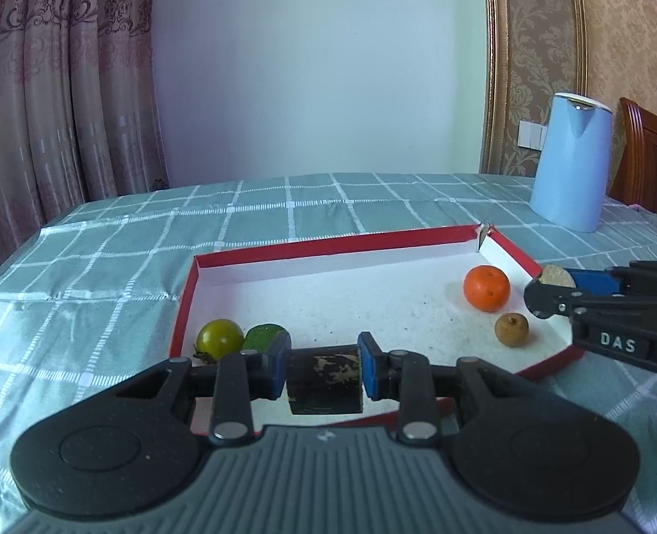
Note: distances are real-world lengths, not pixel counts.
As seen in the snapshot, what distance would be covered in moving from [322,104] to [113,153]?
2.573 feet

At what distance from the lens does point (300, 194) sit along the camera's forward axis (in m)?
0.53

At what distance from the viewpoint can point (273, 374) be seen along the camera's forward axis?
0.331ft

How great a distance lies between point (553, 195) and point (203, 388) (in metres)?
0.59

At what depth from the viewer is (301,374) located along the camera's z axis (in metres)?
0.13

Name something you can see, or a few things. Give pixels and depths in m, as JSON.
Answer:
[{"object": "pale wall", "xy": [317, 81], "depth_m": 0.980}, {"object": "dark chunk", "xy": [325, 386], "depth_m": 0.127}, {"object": "teal checked tablecloth", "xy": [118, 263], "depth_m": 0.339}, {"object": "red tray", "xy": [185, 297], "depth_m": 0.241}]

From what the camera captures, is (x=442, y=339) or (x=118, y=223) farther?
(x=118, y=223)

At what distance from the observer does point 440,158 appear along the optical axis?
41.84 inches

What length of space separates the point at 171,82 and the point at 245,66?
0.32m

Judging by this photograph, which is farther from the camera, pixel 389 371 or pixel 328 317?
pixel 328 317

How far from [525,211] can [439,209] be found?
0.18 meters

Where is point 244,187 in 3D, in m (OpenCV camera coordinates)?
(-0.156, -0.148, 0.575)

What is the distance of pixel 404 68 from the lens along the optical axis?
3.023 feet

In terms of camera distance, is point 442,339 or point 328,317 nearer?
point 442,339

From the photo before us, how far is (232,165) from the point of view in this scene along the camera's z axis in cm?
117.0

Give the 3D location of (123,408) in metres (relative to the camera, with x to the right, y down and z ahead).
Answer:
(-0.048, 0.034, 0.060)

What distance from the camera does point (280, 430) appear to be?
6.2cm

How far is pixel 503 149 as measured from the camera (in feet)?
2.99
